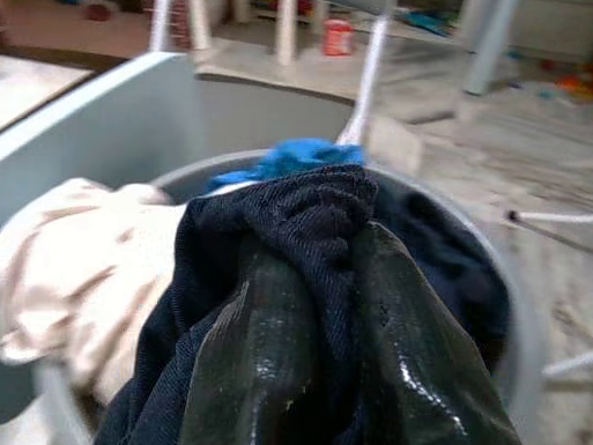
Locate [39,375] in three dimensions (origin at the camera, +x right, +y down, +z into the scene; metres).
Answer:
(-0.139, 0.083, 0.253)

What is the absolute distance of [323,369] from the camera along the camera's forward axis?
6.2cm

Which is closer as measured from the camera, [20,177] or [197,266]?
[197,266]

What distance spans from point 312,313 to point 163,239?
22.6 centimetres

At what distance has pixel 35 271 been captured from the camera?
0.871 feet

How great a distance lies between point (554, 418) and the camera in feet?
2.964

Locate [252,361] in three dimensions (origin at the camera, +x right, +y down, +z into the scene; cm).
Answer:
(-0.5, 1.7, 5.9)

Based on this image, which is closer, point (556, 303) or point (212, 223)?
point (212, 223)

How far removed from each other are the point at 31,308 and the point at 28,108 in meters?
0.689

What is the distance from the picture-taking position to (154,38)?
881mm

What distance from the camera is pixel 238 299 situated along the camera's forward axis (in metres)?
0.069

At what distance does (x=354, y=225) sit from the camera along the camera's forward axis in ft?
0.277

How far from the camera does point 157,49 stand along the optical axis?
88.0 cm

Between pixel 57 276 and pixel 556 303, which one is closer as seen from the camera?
pixel 57 276

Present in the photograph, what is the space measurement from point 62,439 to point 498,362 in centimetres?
24.6

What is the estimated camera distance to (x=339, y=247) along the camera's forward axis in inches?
2.97

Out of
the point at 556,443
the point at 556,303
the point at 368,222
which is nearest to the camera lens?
the point at 368,222

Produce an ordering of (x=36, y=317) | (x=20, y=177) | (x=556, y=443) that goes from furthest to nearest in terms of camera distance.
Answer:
(x=556, y=443)
(x=20, y=177)
(x=36, y=317)

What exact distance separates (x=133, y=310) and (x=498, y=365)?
0.217m

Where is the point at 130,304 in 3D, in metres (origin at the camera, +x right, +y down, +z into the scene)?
(-0.090, 0.044, 0.253)

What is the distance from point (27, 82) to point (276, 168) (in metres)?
0.718

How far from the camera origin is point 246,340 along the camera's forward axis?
61 mm
